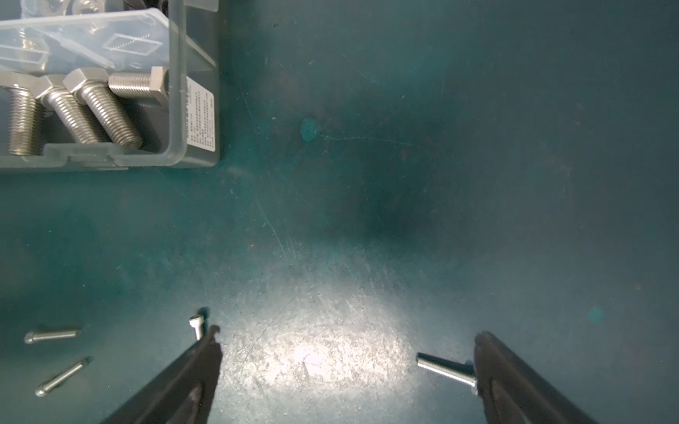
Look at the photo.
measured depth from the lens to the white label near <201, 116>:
6 inches
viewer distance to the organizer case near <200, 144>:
6 inches
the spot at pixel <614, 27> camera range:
6 inches
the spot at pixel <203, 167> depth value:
7 inches
